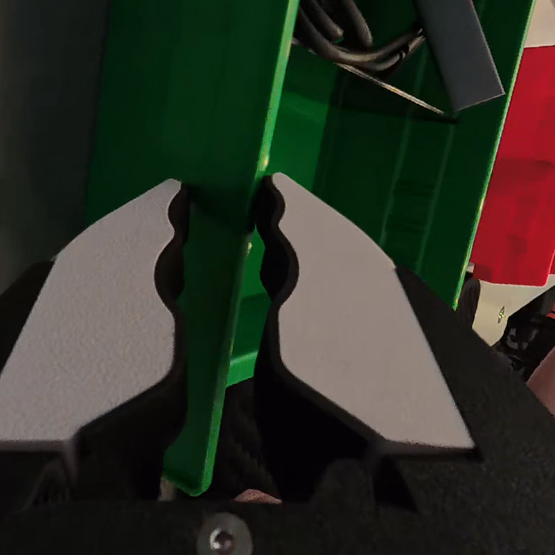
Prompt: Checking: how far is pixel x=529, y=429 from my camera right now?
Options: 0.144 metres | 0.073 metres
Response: 0.073 metres

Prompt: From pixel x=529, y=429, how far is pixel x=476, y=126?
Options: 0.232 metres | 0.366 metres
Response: 0.232 metres

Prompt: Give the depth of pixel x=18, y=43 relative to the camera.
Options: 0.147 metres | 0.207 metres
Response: 0.147 metres

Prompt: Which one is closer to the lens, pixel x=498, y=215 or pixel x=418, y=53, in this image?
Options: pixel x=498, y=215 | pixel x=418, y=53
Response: pixel x=418, y=53

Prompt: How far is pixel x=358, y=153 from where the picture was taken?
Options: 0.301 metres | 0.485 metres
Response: 0.301 metres

